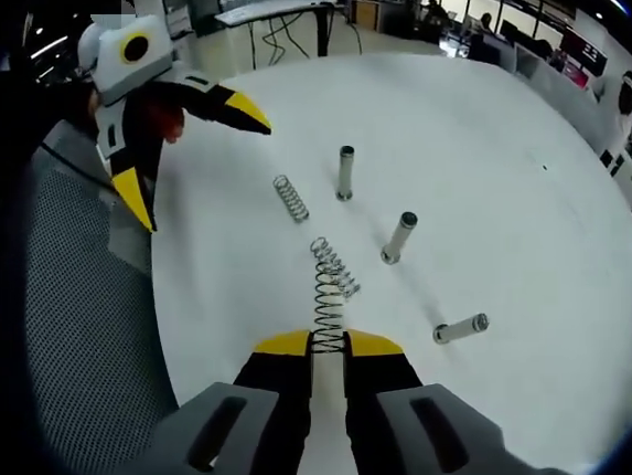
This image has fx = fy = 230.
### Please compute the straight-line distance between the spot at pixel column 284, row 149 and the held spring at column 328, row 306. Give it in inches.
7.5 in

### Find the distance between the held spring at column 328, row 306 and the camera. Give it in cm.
17.2 cm

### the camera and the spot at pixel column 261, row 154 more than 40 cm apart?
No

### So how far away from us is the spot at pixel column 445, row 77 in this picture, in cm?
40.0 cm

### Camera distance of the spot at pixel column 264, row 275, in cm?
18.9 cm

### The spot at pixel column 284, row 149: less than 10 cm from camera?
No

